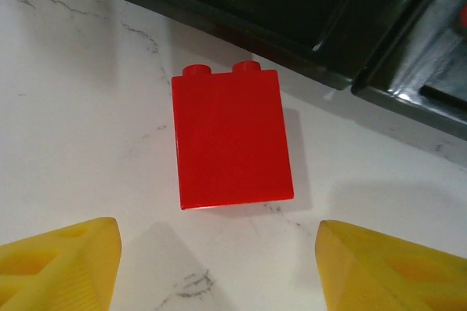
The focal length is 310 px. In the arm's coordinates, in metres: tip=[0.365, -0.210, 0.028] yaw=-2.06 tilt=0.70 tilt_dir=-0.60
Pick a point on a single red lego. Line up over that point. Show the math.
Single red lego: at (232, 141)
Where the gripper would land: (213, 229)
Gap right in the picture ≈ 0.002 m
Gap up in the picture ≈ 0.027 m
Picture right, in the arm's axes = (cos(yaw), sin(yaw)) = (cos(-2.06), sin(-2.06)) = (-0.470, -0.883)
Picture up, in the arm's axes = (-sin(yaw), cos(yaw)) = (0.883, -0.470)
Move = gap right × picture right + gap up × picture up = 0.002 × (-0.470, -0.883) + 0.027 × (0.883, -0.470) = (0.023, -0.014) m
Target = tip + move = (0.365, -0.210) + (0.023, -0.014) = (0.388, -0.224) m
Distance to move = √(0.023² + (-0.014)²) = 0.027 m
Lined up before the move (within 0.02 m)? 0.027 ≥ 0.02, so no
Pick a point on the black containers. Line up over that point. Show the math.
Black containers: at (279, 1)
Where the gripper would land: (213, 229)
Gap right in the picture ≈ 0.014 m
Gap up in the picture ≈ 0.067 m
Picture right, in the arm's axes = (cos(yaw), sin(yaw)) = (cos(-2.06), sin(-2.06)) = (-0.470, -0.883)
Picture up, in the arm's axes = (-sin(yaw), cos(yaw)) = (0.883, -0.470)
Move = gap right × picture right + gap up × picture up = 0.014 × (-0.470, -0.883) + 0.067 × (0.883, -0.470) = (0.053, -0.044) m
Target = tip + move = (0.365, -0.210) + (0.053, -0.044) = (0.418, -0.254) m
Distance to move = √(0.053² + (-0.044)²) = 0.069 m
Lined up before the move (within 0.02 m)? 0.069 ≥ 0.02, so no
